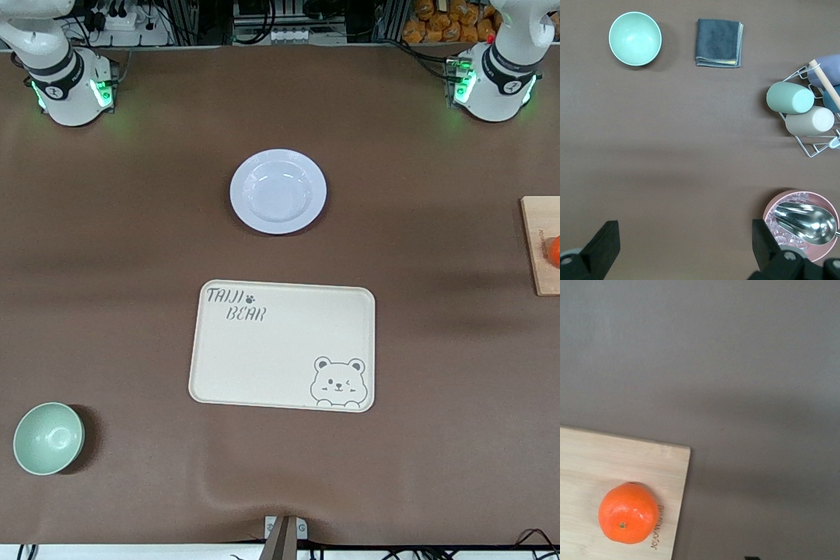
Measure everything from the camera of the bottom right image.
Operator: What distance is the orange located at (628, 513) from the camera at?
Robot: 384 mm
Operator: For a two-finger grasp, how wide is the orange located at (628, 513)?
Robot: 78 mm
